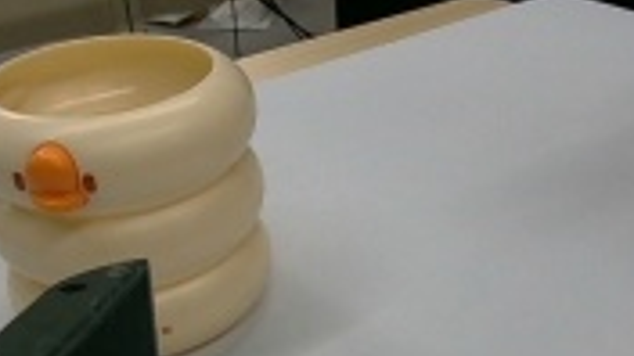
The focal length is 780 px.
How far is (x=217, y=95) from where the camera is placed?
277 millimetres

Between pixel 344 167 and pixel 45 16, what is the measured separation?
4.505ft

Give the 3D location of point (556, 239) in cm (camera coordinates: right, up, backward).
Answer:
(11.3, -2.9, -35.8)

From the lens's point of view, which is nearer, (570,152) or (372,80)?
(570,152)

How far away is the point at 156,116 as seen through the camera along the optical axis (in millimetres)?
259

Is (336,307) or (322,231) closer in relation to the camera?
(336,307)

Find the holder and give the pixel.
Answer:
(117, 185)

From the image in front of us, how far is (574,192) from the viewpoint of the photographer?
1.296ft

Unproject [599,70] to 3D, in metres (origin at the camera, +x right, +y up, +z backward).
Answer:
(0.199, 0.076, -0.540)

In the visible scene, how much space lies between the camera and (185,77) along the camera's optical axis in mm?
315

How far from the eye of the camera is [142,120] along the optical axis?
0.256 m

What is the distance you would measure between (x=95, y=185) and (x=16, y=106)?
0.076m

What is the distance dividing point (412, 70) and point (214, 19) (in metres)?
1.540

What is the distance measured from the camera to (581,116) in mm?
475

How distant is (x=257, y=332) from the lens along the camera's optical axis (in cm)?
31.0

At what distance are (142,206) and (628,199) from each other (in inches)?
9.76

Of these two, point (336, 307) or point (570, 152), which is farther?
point (570, 152)

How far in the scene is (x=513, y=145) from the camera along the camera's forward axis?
444 mm
